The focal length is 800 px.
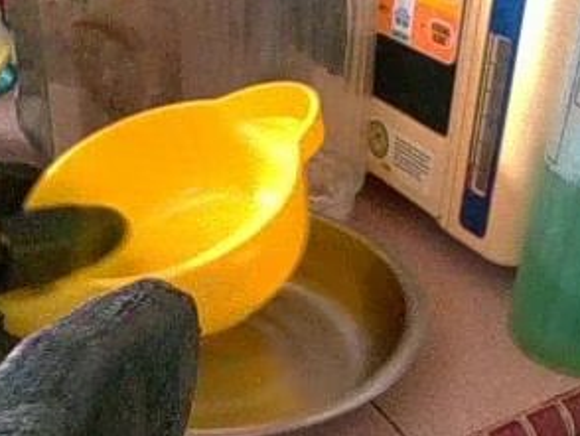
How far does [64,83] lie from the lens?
417 millimetres

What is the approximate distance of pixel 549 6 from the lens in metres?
0.298

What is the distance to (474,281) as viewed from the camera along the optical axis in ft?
1.242

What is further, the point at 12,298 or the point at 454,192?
the point at 454,192

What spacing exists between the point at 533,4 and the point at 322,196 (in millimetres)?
148

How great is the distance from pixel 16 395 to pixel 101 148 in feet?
0.857

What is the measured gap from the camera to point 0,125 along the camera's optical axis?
19.75 inches

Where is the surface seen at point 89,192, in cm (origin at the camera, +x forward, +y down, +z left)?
(31.7, -0.9, 7.6)

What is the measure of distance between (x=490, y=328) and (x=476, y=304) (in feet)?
0.062

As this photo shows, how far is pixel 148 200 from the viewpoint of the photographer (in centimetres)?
33.2

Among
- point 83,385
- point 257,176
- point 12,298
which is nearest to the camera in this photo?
point 83,385

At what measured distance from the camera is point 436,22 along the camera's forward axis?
1.173 feet

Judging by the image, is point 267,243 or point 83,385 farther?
point 267,243

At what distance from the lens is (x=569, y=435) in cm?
29.6

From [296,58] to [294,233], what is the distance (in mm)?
128

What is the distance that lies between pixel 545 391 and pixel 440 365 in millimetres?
44

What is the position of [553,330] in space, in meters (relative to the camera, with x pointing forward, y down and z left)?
(0.314, 0.046, -0.107)

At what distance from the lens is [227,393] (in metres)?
0.301

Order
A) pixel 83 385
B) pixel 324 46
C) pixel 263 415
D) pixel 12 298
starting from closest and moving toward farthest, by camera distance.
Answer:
pixel 83 385 → pixel 12 298 → pixel 263 415 → pixel 324 46

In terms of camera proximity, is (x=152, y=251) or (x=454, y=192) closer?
(x=152, y=251)

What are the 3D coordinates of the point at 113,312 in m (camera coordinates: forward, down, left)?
(0.087, 0.010, 0.019)

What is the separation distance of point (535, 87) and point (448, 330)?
110 millimetres

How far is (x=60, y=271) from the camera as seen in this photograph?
0.268 m
